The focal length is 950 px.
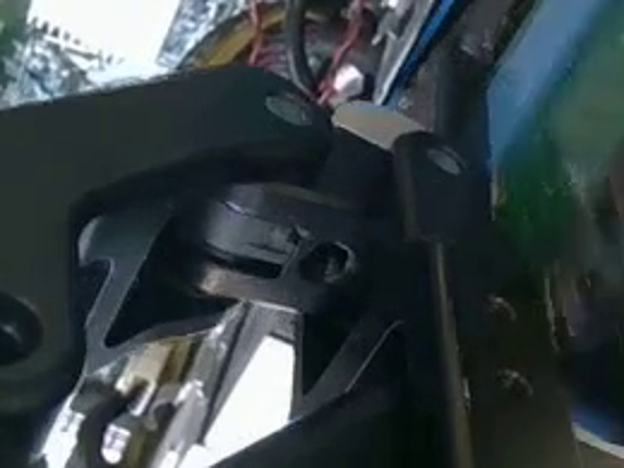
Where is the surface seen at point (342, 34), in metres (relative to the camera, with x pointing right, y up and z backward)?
(0.009, 0.060, -0.288)

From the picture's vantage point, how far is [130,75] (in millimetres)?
363

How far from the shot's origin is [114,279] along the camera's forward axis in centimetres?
10.1

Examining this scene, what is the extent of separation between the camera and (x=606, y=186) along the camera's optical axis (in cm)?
11.1

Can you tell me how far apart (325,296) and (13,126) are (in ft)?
0.13

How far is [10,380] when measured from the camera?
0.230 feet

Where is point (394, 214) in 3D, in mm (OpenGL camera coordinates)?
(9, 2, -106)

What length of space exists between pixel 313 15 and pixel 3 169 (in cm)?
21.5

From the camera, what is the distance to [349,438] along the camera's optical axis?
3.22 inches

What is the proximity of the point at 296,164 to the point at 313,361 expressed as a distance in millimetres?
22

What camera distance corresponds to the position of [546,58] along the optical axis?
0.441 ft

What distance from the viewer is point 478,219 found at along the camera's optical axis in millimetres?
106

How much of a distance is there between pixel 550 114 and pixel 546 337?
1.83 inches

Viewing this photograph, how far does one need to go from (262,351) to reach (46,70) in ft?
0.59

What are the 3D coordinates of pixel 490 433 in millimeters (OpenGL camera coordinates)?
(14, -16, -76)

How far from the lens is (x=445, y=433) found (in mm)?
76

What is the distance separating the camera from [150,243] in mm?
102

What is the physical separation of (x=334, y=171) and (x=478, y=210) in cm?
1.8
